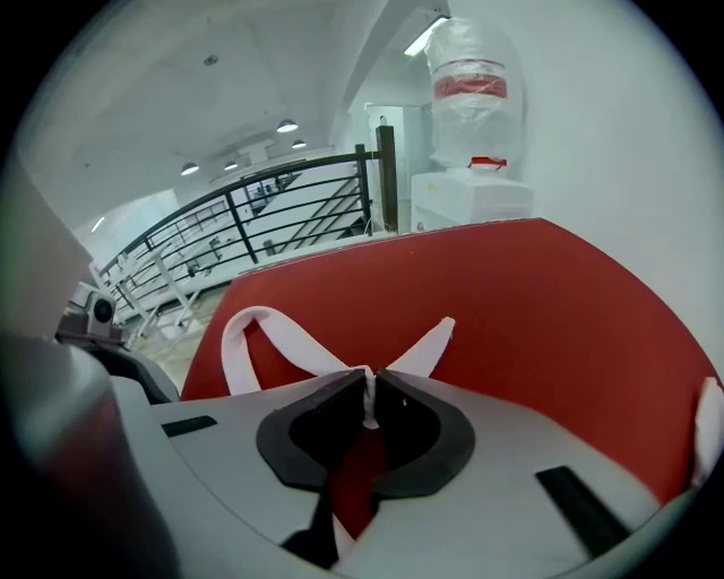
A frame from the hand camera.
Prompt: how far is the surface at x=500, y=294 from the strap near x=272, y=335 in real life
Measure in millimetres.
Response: Close to 236 mm.

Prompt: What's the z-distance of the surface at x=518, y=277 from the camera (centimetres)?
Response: Somewhere near 17.7 cm.

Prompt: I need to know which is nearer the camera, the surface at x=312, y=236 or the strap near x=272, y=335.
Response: The strap near x=272, y=335 is the nearer one.

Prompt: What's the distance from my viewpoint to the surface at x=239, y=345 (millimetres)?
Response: Depth: 137 mm.

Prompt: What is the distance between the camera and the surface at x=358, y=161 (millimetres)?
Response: It's 1555 mm away.

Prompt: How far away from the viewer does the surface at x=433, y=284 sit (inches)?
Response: Estimated at 7.3 in.

